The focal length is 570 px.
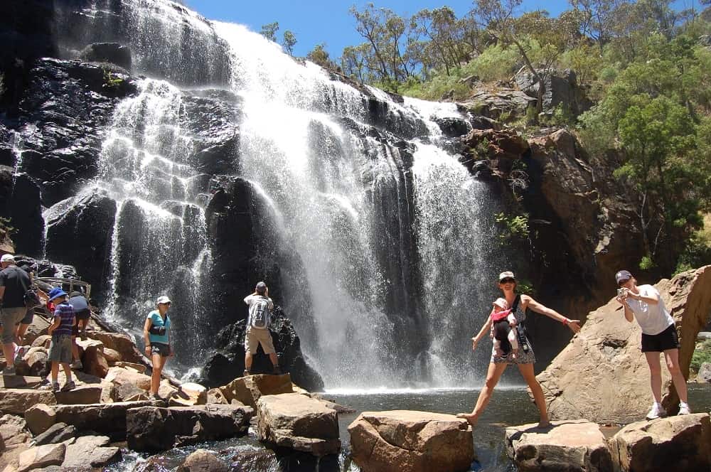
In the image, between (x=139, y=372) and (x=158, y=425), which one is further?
(x=139, y=372)

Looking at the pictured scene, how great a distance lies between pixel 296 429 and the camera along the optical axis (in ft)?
22.6

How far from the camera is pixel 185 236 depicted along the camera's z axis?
17.6 metres

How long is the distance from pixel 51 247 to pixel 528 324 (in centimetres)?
1791

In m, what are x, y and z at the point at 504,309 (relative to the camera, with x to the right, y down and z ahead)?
(1.71, 0.85, 6.60)

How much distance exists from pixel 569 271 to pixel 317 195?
38.3 feet

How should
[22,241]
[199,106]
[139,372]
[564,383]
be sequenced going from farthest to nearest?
[199,106] > [22,241] > [139,372] > [564,383]

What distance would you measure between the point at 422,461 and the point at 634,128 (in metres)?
24.7

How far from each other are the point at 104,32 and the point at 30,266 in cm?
1665

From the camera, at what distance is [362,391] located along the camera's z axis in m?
16.5

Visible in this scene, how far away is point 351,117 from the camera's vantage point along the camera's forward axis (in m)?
27.3

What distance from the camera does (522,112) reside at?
113ft

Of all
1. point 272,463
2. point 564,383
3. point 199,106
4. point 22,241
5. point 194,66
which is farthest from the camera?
point 194,66

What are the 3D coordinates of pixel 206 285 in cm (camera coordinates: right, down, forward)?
(-433, 144, 1670)

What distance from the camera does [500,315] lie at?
656 cm

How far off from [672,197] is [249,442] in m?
25.4

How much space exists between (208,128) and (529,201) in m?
13.8

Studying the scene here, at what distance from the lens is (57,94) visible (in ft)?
68.2

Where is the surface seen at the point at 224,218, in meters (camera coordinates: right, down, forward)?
(-3.95, -0.53, 17.31)

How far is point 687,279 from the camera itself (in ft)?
28.8

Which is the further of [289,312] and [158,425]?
[289,312]

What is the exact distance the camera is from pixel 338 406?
11.2 m

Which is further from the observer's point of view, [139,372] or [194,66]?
[194,66]
